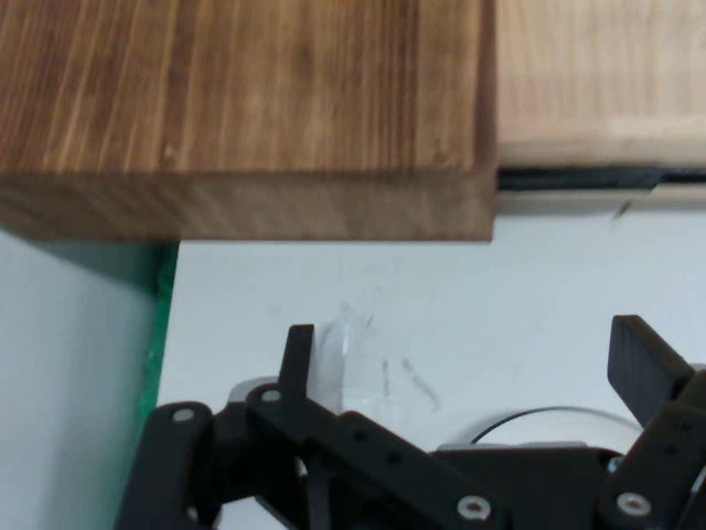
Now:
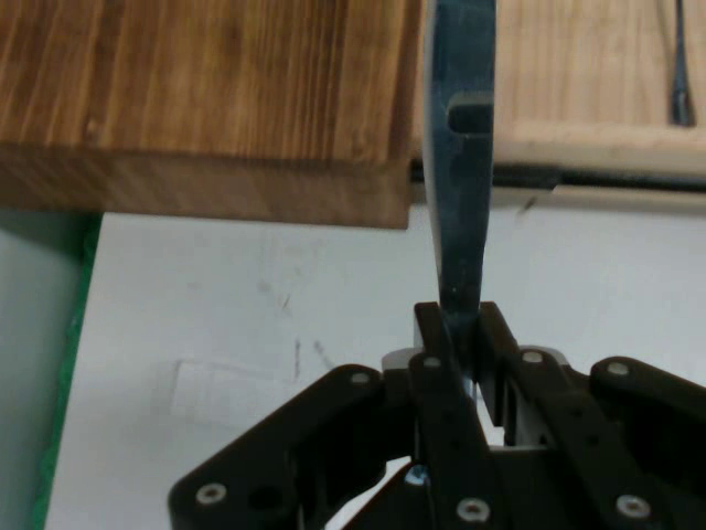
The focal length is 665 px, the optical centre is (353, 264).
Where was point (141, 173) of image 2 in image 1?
[218, 198]
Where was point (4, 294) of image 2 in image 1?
[84, 329]
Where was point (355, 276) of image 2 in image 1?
[438, 293]
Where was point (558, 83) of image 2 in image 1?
[644, 79]
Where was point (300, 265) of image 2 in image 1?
[379, 285]
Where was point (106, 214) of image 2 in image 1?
[183, 243]
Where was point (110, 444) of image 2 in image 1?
hidden
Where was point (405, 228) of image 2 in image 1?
[490, 239]
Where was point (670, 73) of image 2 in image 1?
out of view
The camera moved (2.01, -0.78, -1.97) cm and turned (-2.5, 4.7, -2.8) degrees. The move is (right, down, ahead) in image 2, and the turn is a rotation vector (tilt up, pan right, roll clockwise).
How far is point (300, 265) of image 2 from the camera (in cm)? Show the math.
Same point in image 1: (379, 285)
Lens distortion: small
With the camera's turn undone = (379, 285) rotated by (2.5, -4.7, 2.8) degrees = (324, 256)
Disparity in x = 324 − 300 = 24 px
Pixels from centre = 324 − 353 = -29 px
Depth = (focal length × move right − pixels from centre × move ahead) / disparity = (665 × 2.01 − (-29) × (-1.97)) / 24 = (1336.65 − 57.13) / 24 = 1279.52 / 24 = 53.3 cm
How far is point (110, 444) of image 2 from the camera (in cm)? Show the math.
Same point in image 1: hidden, so can't triangulate
Depth ≈ 51.0 cm
